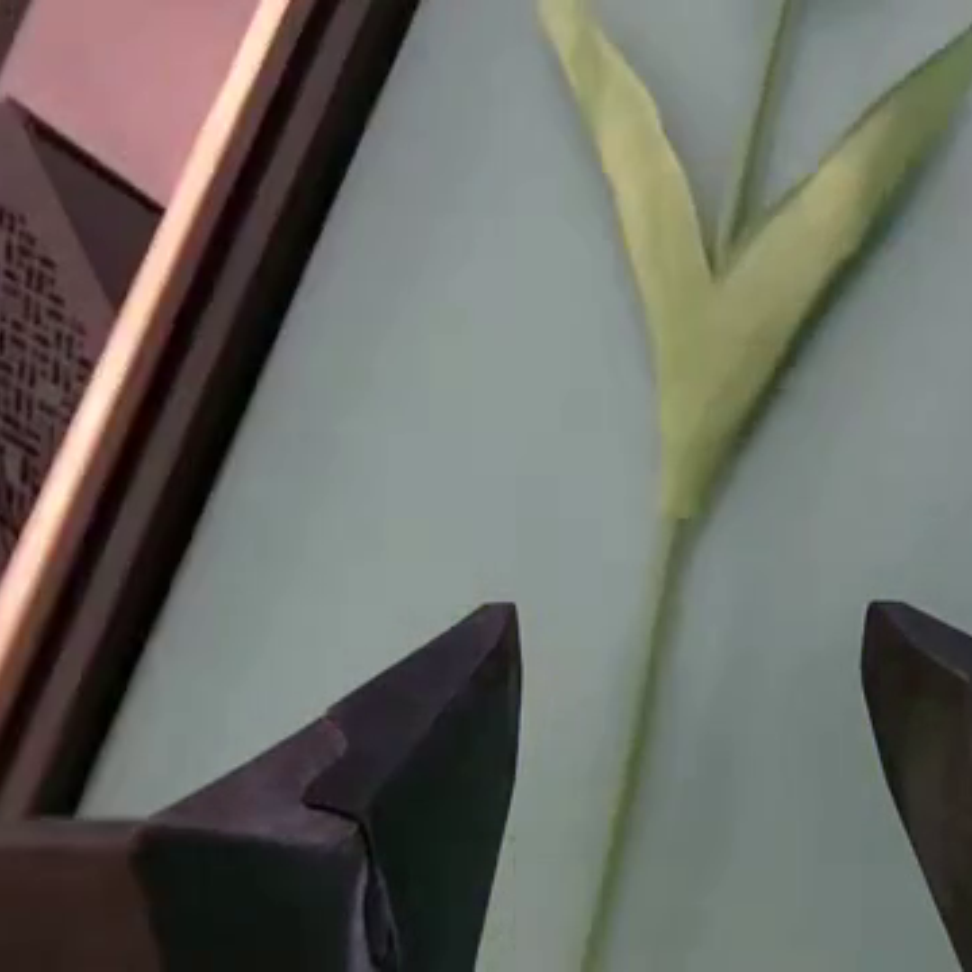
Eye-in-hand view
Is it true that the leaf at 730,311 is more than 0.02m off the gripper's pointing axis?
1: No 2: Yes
2

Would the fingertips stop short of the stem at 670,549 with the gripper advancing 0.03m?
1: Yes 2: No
1

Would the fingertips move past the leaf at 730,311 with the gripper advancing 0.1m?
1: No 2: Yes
2

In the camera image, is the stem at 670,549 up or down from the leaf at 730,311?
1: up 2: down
2

